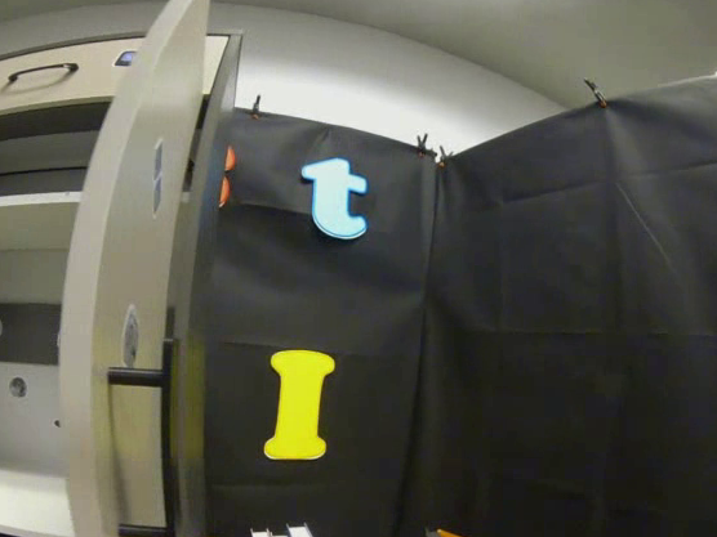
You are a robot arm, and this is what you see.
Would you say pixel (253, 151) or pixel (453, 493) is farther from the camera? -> pixel (253, 151)
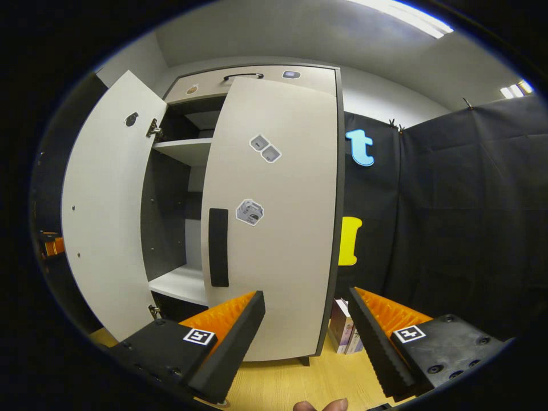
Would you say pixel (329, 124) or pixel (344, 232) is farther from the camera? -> pixel (344, 232)
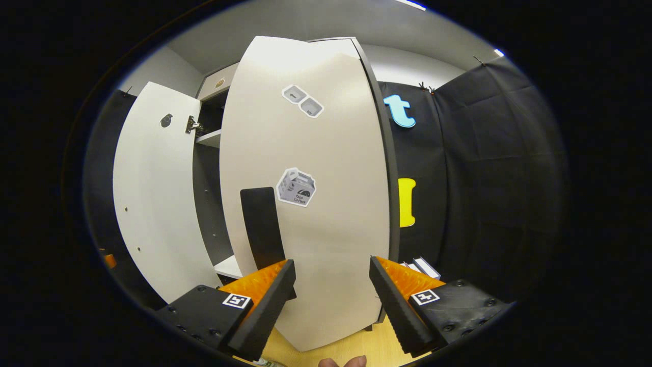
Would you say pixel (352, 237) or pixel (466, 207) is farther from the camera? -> pixel (466, 207)
